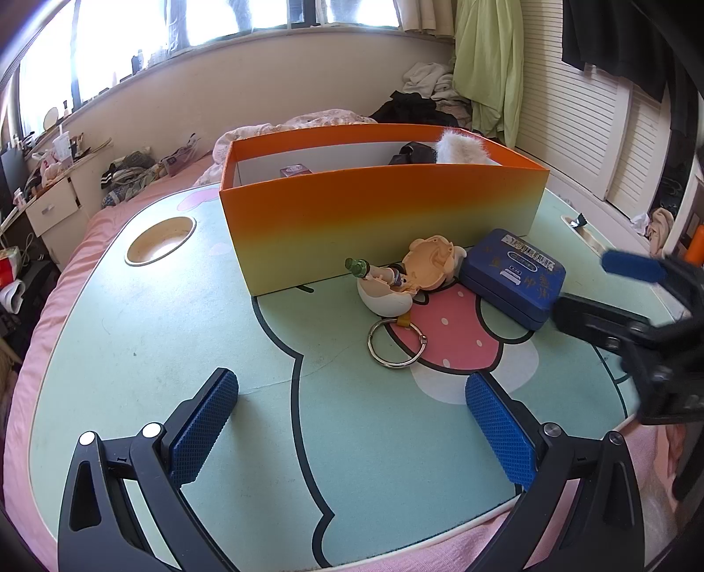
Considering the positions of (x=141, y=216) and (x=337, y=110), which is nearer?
(x=141, y=216)

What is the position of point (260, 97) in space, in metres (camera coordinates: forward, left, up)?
(0.960, 0.420, 0.918)

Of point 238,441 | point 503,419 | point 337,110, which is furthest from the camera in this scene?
point 337,110

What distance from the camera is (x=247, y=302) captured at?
0.150 metres

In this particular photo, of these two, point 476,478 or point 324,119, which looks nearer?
point 476,478

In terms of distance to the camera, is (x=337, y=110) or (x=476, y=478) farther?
(x=337, y=110)

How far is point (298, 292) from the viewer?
15.5 cm

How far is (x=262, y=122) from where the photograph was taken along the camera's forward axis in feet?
3.445

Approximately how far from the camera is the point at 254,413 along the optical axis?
10.5cm

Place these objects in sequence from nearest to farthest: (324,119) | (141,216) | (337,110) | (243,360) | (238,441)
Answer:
1. (238,441)
2. (243,360)
3. (141,216)
4. (324,119)
5. (337,110)

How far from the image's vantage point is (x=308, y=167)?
0.221 meters

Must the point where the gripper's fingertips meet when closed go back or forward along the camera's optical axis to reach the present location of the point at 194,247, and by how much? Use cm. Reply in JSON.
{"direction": "forward", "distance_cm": 6.0}

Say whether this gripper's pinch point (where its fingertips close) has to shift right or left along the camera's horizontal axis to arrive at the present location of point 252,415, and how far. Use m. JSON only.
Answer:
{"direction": "left", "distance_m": 0.043}

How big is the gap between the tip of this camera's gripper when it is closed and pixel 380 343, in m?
0.018

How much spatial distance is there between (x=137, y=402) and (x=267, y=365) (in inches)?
3.09

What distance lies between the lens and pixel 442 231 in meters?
0.163

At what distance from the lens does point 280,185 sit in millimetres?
110

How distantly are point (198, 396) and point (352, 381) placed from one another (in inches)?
2.61

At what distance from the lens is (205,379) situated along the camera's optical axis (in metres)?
0.115

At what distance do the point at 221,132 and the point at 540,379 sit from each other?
142.0cm

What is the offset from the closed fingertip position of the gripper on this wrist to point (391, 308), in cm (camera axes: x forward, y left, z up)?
(0.1, -2.0, 2.8)

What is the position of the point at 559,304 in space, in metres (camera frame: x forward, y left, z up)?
(0.099, -0.097, -0.004)

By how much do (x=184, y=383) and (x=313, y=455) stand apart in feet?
0.241

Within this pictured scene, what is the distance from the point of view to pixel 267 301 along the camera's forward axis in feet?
0.493

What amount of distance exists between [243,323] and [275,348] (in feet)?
0.085

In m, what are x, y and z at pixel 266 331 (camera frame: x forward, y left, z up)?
(0.136, 0.044, -0.019)
